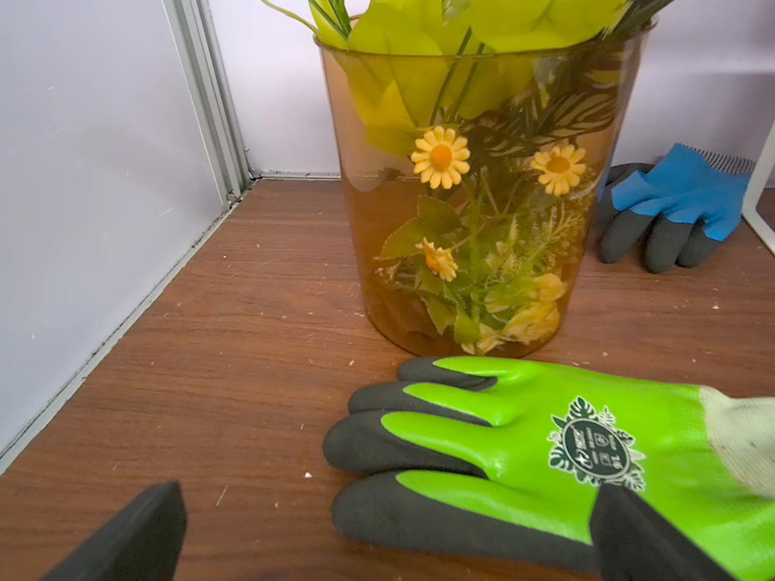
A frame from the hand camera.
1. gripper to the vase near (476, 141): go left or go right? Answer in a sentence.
The side of the gripper that the vase near (476, 141) is on is the right.
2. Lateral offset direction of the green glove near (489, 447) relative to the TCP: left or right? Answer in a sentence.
Relative to the gripper, the green glove near (489, 447) is on the right.
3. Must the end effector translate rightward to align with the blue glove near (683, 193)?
Yes.
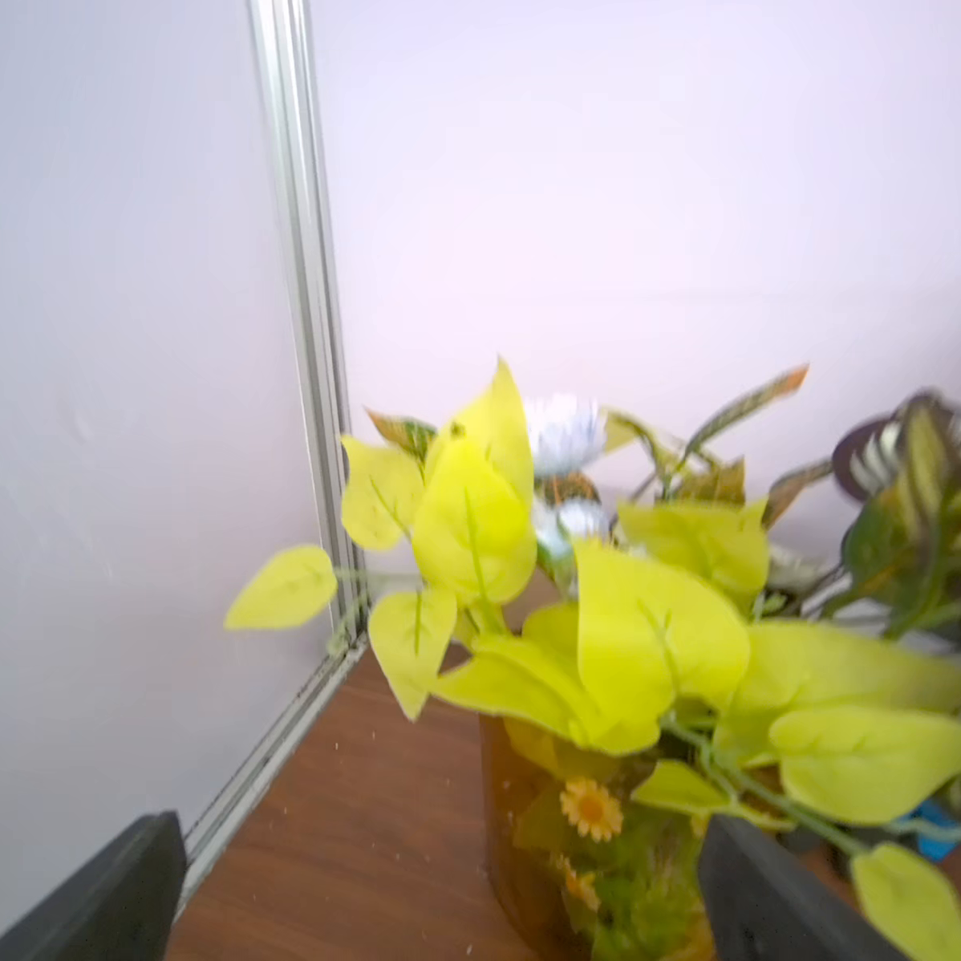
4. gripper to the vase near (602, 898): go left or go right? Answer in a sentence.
The side of the gripper that the vase near (602, 898) is on is the right.
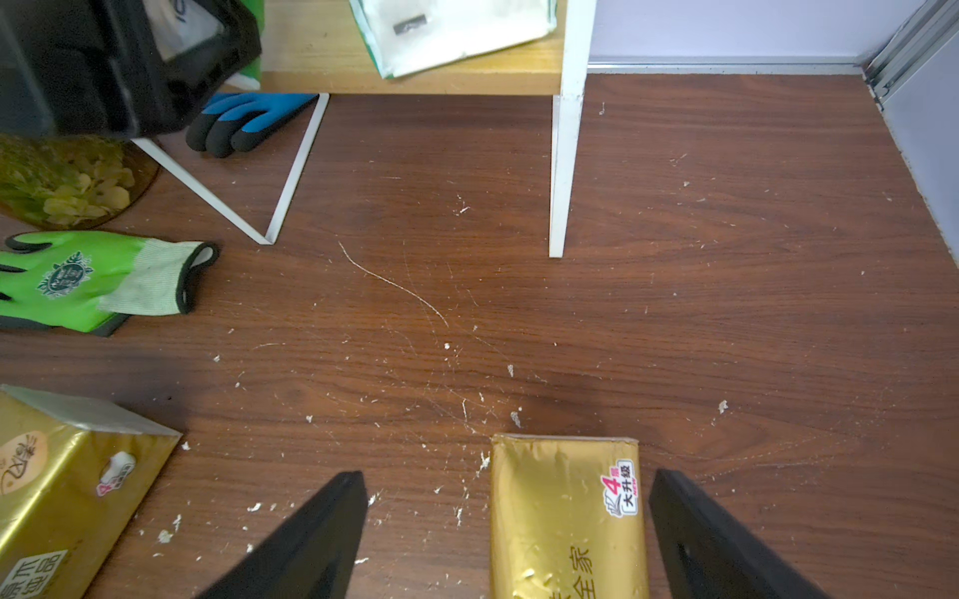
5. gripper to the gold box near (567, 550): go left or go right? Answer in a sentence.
The side of the gripper that the gold box near (567, 550) is on is the right.
